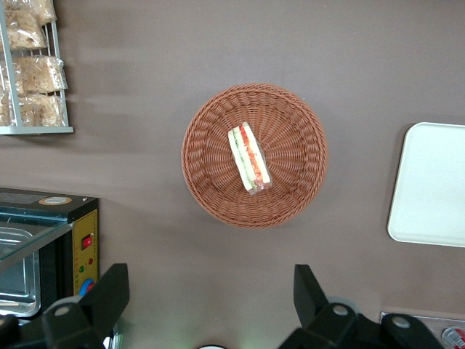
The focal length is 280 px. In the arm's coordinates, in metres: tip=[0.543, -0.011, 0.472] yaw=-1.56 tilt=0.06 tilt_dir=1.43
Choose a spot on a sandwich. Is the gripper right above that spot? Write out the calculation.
Sandwich: at (250, 158)
Where the gripper would land: (240, 168)
Error right in the picture: about 0.021 m
Error up in the picture: about 0.032 m
Picture right, in the arm's axes = (cos(yaw), sin(yaw)) = (cos(-1.56), sin(-1.56)) = (0.011, -1.000)
Picture up, in the arm's axes = (-sin(yaw), cos(yaw)) = (1.000, 0.011)
Move = error right * picture right + error up * picture up = 0.021 * (0.011, -1.000) + 0.032 * (1.000, 0.011) = (0.032, -0.021) m
New position = tip + move = (0.543, -0.011) + (0.032, -0.021) = (0.575, -0.032) m
Distance to move = sqrt(0.032^2 + (-0.021)^2) = 0.038 m
Lined up (within 0.02 m)? 0.038 >= 0.02, so no
